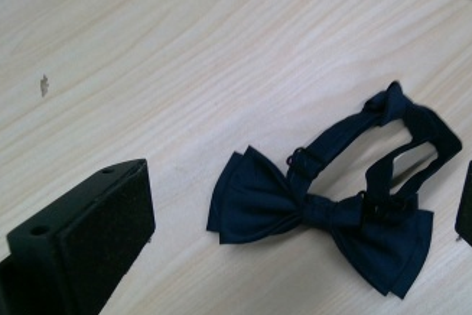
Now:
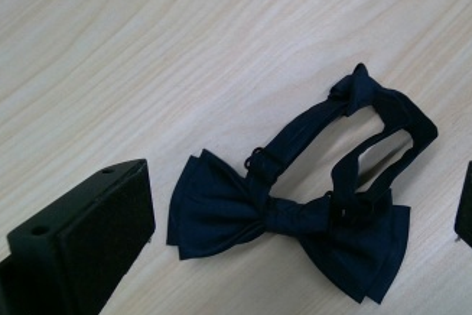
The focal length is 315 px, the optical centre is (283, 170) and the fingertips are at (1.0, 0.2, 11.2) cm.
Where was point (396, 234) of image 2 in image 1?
[420, 235]
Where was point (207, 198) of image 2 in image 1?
[249, 190]
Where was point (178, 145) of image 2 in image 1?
[222, 141]
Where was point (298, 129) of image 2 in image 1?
[336, 134]
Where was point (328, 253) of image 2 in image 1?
[357, 248]
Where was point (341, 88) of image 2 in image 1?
[376, 101]
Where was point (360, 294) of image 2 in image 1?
[385, 288]
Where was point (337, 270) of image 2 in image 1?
[364, 265]
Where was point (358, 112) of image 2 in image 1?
[389, 124]
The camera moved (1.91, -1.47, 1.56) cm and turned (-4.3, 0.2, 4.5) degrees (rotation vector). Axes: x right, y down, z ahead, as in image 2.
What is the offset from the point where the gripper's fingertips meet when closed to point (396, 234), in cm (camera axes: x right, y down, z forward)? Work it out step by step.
Match in image 1: (420, 235)
Lens distortion: small
Without the rotation = (420, 235) rotated by (4.3, -0.2, -4.5) degrees = (421, 200)
Disparity in y = 200 - 234 = -34 px
Pixels from centre = 200 - 170 = 30 px
Depth = (focal length * move down - pixels from centre * move ahead) / disparity = (315 * (-1.47) - 30 * 1.56) / (-34) = (-463.05 - 46.8) / (-34) = -509.85 / (-34) = 15.0 cm
Right of the camera = (x - centre x) * depth / focal length = (396 - 283) * 15.0 / 315 = 5.4 cm
Down from the camera = (y - centre y) * depth / focal length = (234 - 170) * 15.0 / 315 = 3.0 cm
From the fingertips = (right, down, depth) - fingertips = (5.4, 3.0, 15.0) - (1.0, 0.2, 11.2) = (4.4, 2.8, 3.8) cm
Between the fingers? no
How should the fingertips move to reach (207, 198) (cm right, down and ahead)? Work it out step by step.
Match in image 1: (249, 190)
Lens distortion: small
Without the rotation = (249, 190) rotated by (4.3, -0.2, -4.5) degrees = (249, 169)
Disparity in x = 249 - 207 = 42 px
Pixels from centre = 249 - 283 = -34 px
Depth = (focal length * move right - pixels from centre * move ahead) / disparity = (315 * 1.91 - (-34) * 1.56) / 42 = (601.65 - (-53.04)) / 42 = 654.69 / 42 = 15.6 cm
Right of the camera = (x - centre x) * depth / focal length = (207 - 283) * 15.6 / 315 = -3.8 cm
Down from the camera = (y - centre y) * depth / focal length = (198 - 170) * 15.6 / 315 = 1.4 cm
From the fingertips = (right, down, depth) - fingertips = (-3.8, 1.4, 15.6) - (1.0, 0.2, 11.2) = (-4.8, 1.2, 4.4) cm
Between the fingers? no
